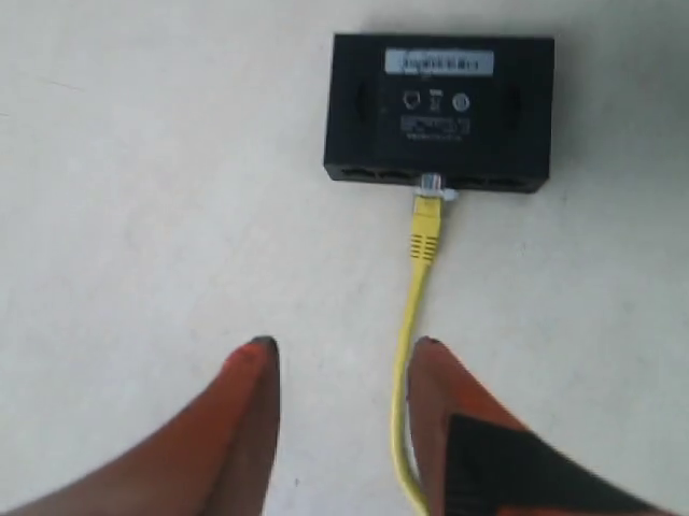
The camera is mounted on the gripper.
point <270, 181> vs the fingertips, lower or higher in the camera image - Higher
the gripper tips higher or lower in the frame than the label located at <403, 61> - Lower
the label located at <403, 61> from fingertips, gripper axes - 2.1 cm to the right; 6.2 cm up; 11.0 cm forward
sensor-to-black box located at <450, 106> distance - 19.6 cm
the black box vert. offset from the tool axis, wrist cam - 4.7 cm up
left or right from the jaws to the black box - Right
